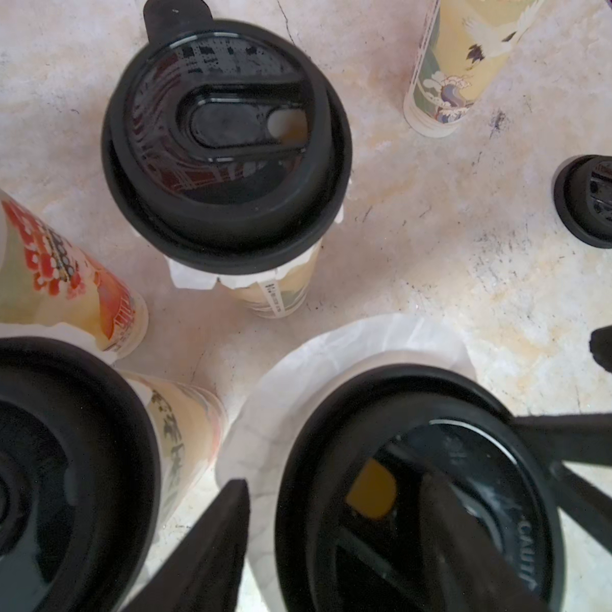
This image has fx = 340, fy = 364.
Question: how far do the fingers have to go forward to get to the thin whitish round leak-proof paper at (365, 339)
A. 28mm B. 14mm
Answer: A.

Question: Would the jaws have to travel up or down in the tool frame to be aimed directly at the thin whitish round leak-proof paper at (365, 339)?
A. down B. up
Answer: B.

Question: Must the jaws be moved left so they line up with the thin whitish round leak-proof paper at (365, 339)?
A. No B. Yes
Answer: A.

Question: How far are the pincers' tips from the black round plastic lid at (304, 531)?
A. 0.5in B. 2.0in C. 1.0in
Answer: A.

